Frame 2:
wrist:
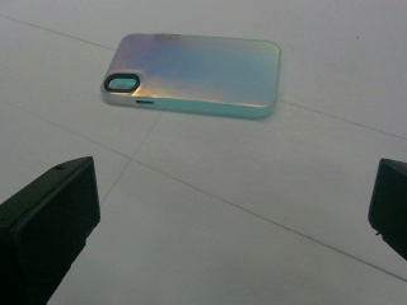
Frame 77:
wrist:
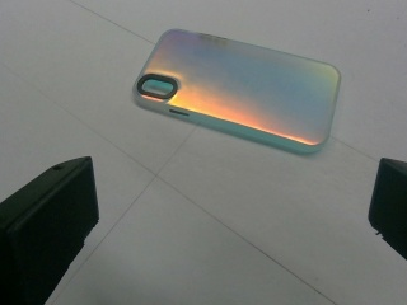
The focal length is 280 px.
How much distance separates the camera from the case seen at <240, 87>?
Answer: about 8.4 inches
